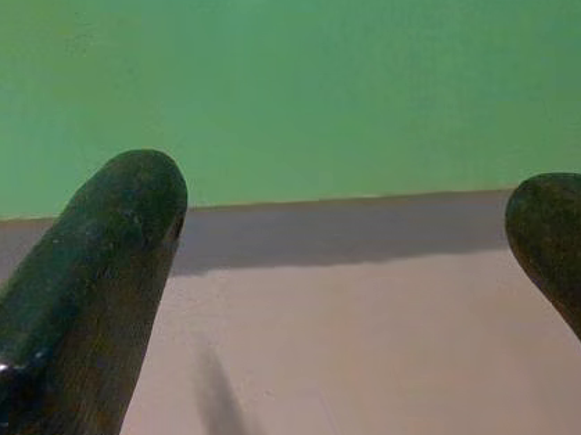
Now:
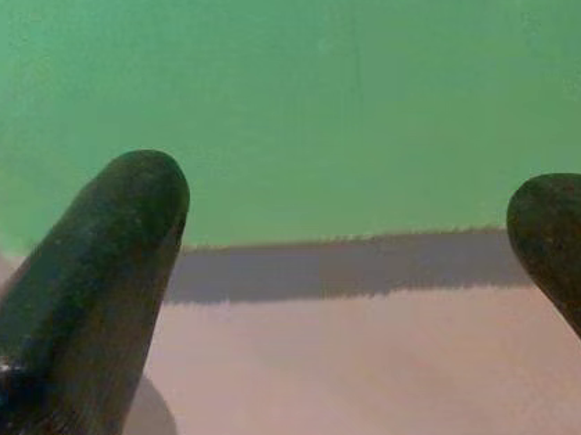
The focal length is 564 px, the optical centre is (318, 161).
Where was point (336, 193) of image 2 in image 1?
hidden
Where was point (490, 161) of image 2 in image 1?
[258, 130]
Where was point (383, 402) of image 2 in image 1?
[223, 364]
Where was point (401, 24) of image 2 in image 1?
[165, 13]
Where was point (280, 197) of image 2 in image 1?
[91, 160]
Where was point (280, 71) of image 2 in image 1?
[75, 50]
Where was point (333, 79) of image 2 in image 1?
[118, 58]
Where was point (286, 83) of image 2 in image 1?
[81, 60]
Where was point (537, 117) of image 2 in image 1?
[288, 92]
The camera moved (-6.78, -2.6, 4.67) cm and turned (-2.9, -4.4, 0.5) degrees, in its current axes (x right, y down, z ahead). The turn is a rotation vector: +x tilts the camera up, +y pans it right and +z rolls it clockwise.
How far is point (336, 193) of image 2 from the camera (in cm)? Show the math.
Match in image 1: hidden, so can't triangulate
Depth ≈ 21.0 cm
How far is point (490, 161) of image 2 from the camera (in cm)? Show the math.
Match in image 1: (258, 130)
Lens distortion: small
With the camera's turn undone = (258, 130) rotated by (2.9, 4.4, -0.5) degrees = (301, 102)
Parallax in x = 301 - 490 = -189 px
Pixels from centre = 301 - 318 = -17 px
Depth = (focal length * move right - pixels from centre * move ahead) / parallax = (564 * (-6.78) - (-17) * 4.67) / (-189) = (-3823.92 - (-79.39)) / (-189) = -3744.53 / (-189) = 19.8 cm
